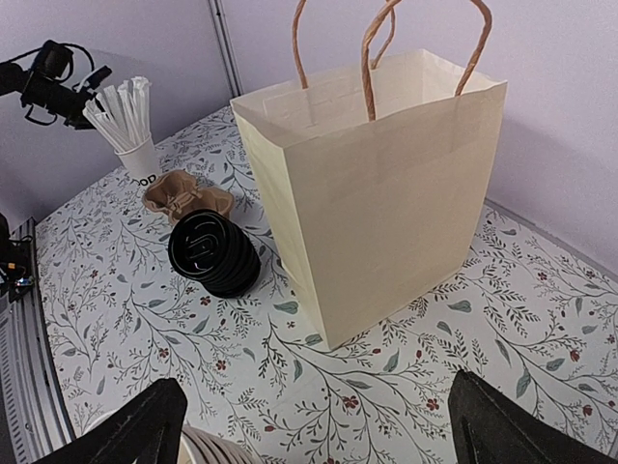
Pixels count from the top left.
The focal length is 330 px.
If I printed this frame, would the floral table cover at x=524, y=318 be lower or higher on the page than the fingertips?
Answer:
higher
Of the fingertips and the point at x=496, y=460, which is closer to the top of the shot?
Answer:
the fingertips
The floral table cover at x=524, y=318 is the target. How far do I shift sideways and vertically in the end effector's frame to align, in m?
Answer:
0.275 m right, 0.166 m down
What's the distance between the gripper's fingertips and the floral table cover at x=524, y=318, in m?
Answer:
0.382 m
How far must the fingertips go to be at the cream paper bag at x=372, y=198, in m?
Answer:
0.168 m
